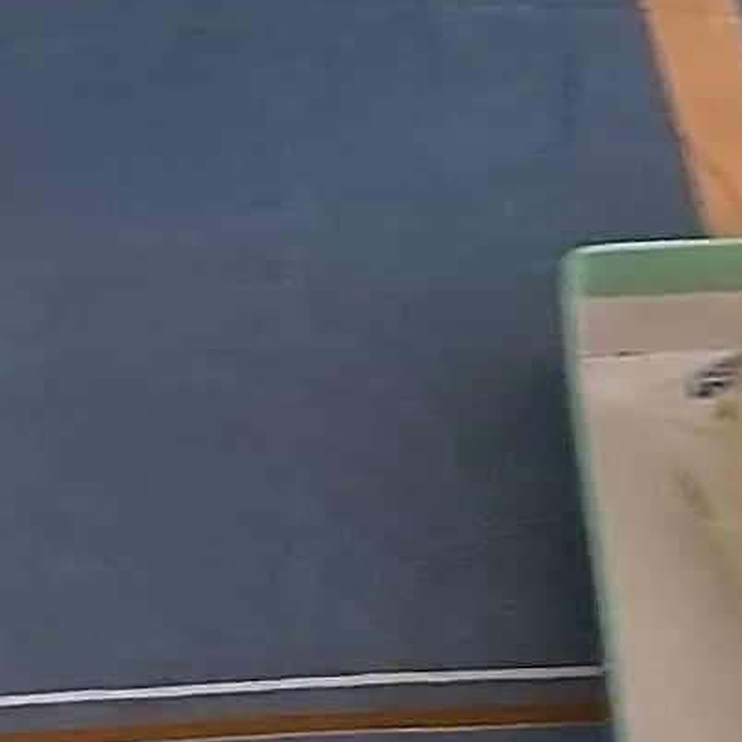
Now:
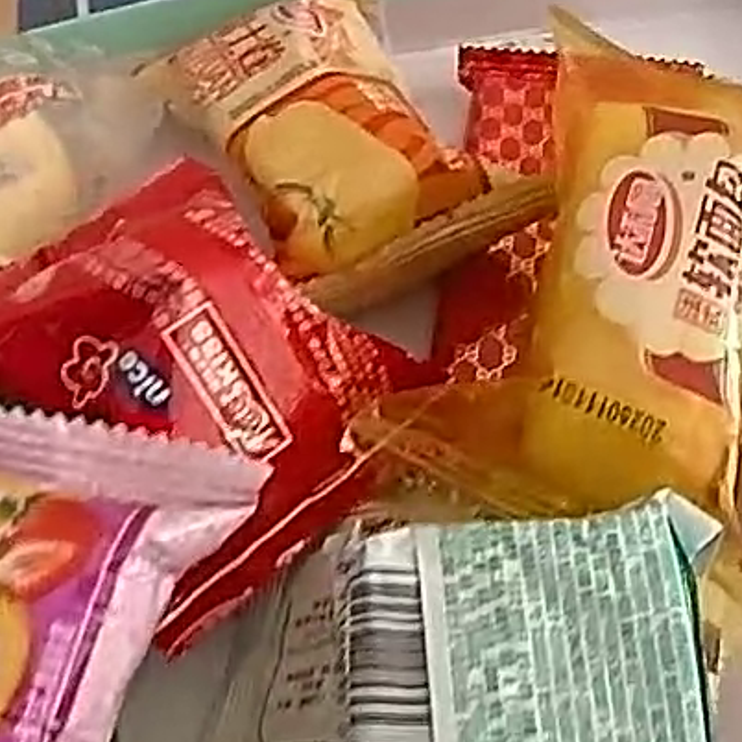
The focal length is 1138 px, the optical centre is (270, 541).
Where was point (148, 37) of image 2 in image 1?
out of view
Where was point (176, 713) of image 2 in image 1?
out of view
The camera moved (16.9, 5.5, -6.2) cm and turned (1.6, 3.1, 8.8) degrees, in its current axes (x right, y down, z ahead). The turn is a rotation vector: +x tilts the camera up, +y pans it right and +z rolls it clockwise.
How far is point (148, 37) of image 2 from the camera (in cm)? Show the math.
In image 1: out of view, so can't triangulate
Depth by eye ≈ 26.1 cm
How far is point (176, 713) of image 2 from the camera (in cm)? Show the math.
In image 1: out of view, so can't triangulate
Depth by eye ≈ 20.3 cm
